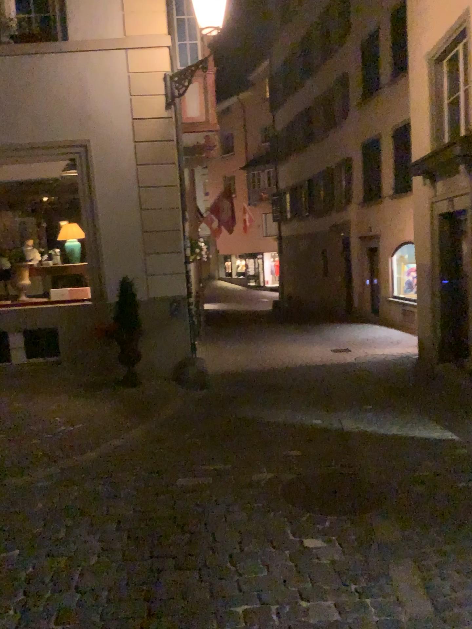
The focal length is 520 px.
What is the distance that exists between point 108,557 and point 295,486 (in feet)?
4.81

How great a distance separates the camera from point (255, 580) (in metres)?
2.58

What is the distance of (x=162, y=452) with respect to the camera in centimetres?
462

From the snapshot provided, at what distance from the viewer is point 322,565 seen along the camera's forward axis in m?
2.72

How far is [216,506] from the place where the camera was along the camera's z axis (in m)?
3.48

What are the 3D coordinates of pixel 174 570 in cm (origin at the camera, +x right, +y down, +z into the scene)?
(-31, 135, 270)

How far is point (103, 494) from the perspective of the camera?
12.1 feet

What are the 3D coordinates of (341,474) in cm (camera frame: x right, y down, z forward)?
(81, 127, 399)

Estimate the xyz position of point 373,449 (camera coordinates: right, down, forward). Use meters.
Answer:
(1.18, 1.21, 4.45)

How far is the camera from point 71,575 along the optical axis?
8.79 feet

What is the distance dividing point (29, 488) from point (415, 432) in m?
3.22

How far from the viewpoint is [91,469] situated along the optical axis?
4.24 meters

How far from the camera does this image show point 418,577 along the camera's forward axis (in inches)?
102

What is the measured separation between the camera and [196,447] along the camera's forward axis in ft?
15.5
